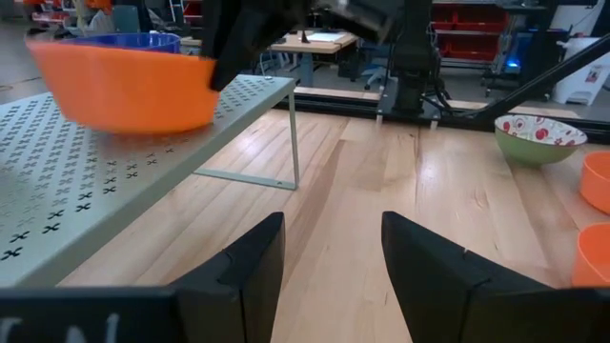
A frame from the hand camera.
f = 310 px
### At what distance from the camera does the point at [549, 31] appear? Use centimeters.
about 280.9 centimeters

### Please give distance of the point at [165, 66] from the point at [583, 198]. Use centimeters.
about 52.2 centimeters

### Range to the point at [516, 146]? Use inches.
about 18.5 inches

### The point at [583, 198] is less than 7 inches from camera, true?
no

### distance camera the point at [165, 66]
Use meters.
about 0.174 meters

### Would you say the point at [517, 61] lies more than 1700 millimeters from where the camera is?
yes

